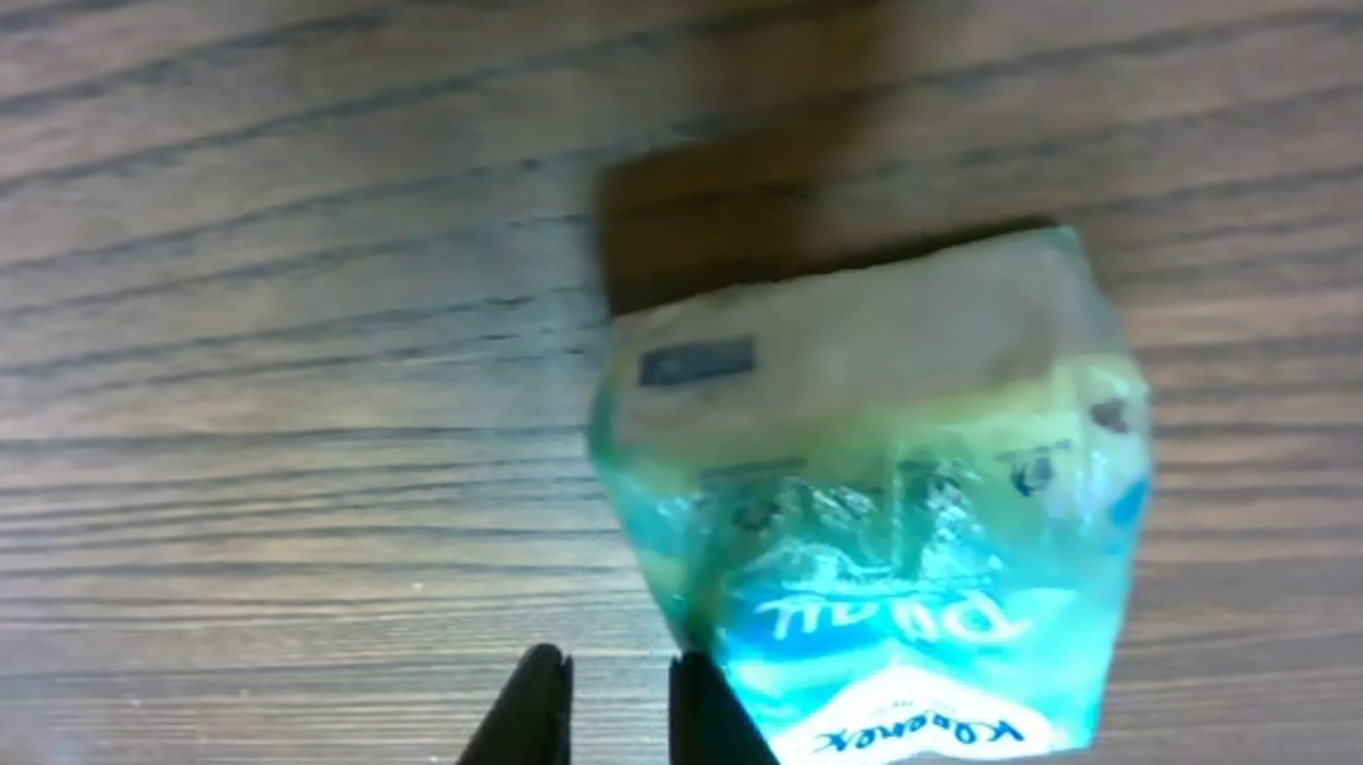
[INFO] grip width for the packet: 4.9 centimetres
